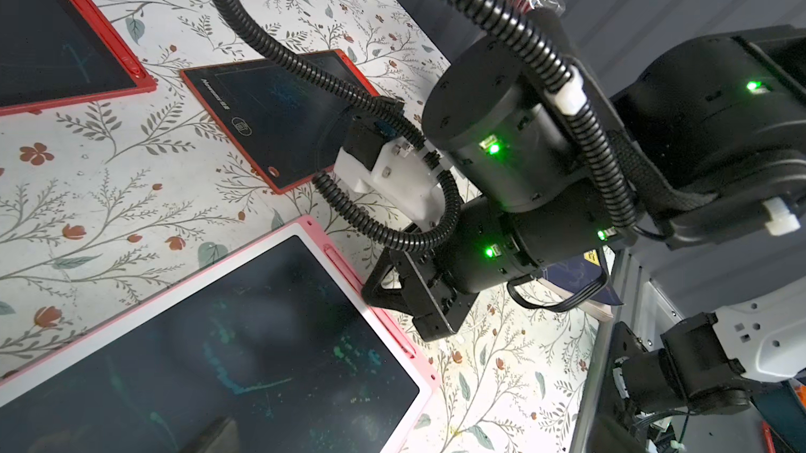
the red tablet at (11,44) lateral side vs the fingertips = Left.
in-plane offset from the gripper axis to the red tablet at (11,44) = Left 29.2 centimeters, up 8.4 centimeters.
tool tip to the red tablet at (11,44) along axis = 23.0 centimeters.
